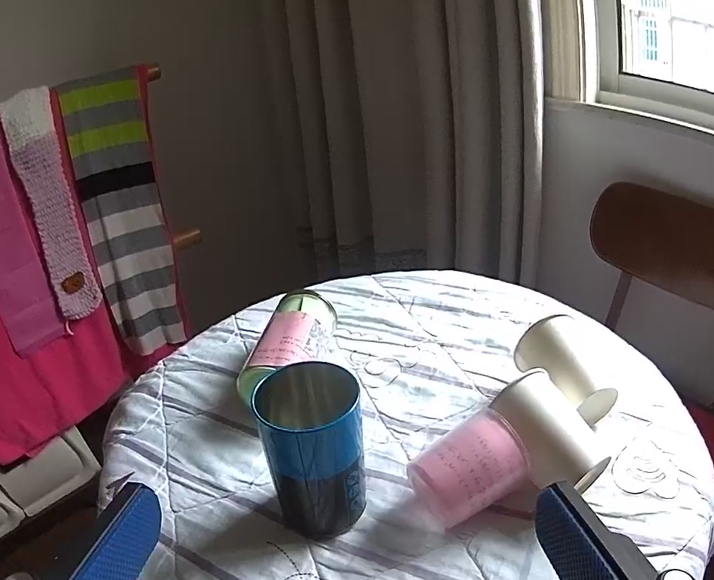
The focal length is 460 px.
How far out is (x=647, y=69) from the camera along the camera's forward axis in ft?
2.64

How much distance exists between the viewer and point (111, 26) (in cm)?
103.9

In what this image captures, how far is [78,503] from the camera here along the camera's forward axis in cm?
104.3

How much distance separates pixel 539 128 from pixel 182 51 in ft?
3.51

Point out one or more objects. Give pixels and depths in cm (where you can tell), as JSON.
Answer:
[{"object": "white paper cup", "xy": [555, 434], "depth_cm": 27.4}, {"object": "glass jar", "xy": [290, 342]}]

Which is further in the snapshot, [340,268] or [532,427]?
[340,268]

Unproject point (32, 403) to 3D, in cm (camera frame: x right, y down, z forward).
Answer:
(-79.0, 24.8, 87.7)

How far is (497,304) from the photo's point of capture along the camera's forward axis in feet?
1.75

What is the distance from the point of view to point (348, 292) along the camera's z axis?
585 mm

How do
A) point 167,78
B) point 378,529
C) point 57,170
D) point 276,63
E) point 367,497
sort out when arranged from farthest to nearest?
1. point 276,63
2. point 167,78
3. point 57,170
4. point 367,497
5. point 378,529

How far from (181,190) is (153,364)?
56.9 cm

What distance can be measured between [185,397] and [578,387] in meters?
0.36

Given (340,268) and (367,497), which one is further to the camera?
(340,268)

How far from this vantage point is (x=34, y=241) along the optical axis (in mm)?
838

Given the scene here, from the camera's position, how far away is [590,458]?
25.7 centimetres

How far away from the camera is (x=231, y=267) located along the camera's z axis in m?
1.53

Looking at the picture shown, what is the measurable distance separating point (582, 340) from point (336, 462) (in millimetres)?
243

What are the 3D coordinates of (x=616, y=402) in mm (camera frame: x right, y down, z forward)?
(223, 89, 336)
